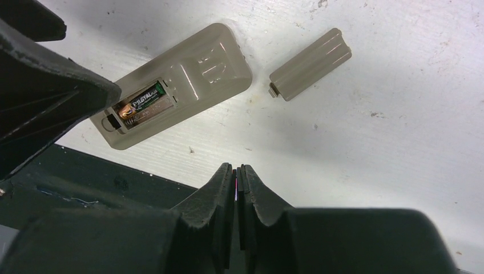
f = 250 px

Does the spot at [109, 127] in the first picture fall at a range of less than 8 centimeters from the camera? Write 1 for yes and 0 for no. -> 0
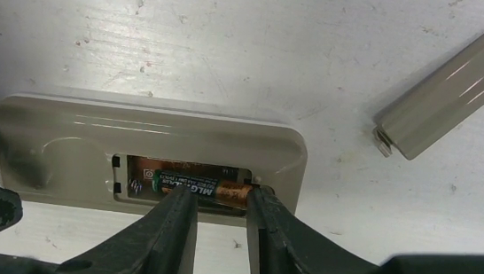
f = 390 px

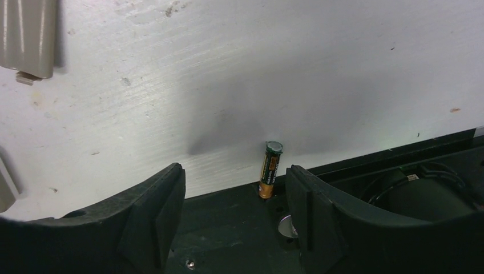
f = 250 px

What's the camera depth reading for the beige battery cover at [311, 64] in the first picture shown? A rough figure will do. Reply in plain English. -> The distance from the camera to the beige battery cover at [311, 64] in the first picture shown is 17 centimeters.
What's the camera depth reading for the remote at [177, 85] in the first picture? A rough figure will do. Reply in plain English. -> The depth at the remote at [177, 85] in the first picture is 17 centimeters.
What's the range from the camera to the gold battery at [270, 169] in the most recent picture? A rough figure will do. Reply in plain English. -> The picture puts the gold battery at [270, 169] in the most recent picture at a depth of 16 centimeters.
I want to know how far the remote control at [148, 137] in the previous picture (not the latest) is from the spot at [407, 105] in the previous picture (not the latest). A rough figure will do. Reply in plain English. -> distance from the remote control at [148, 137] in the previous picture (not the latest) to the spot at [407, 105] in the previous picture (not the latest) is roughly 10 centimeters
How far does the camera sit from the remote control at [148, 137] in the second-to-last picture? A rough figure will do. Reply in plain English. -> The distance from the camera to the remote control at [148, 137] in the second-to-last picture comes out to 15 centimeters.
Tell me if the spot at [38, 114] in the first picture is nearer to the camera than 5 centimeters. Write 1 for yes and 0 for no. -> 0
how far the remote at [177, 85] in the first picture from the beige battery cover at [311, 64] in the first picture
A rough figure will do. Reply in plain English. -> Going straight from the remote at [177, 85] in the first picture to the beige battery cover at [311, 64] in the first picture covers 9 centimeters.
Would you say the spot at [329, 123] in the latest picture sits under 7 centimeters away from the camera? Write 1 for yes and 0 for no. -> 0
